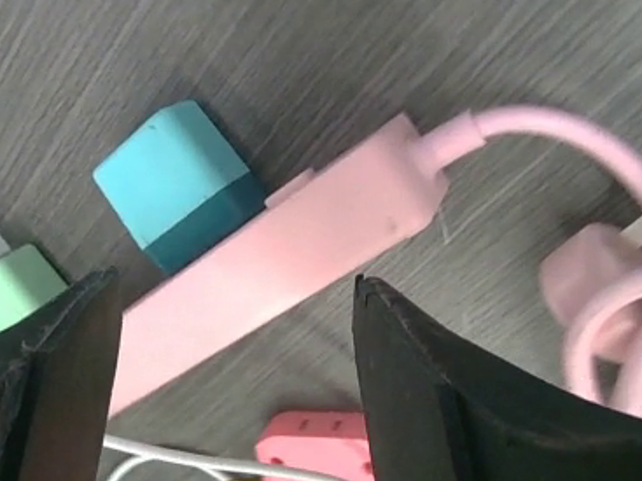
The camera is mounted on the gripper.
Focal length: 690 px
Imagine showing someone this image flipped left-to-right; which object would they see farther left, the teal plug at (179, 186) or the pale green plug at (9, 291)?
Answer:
the teal plug
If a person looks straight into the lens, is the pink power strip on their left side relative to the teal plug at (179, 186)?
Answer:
yes
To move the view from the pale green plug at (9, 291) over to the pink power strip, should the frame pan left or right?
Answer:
right
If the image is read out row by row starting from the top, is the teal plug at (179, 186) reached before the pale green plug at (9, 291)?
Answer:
yes
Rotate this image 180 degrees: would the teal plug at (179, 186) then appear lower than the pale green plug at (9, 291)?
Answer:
yes
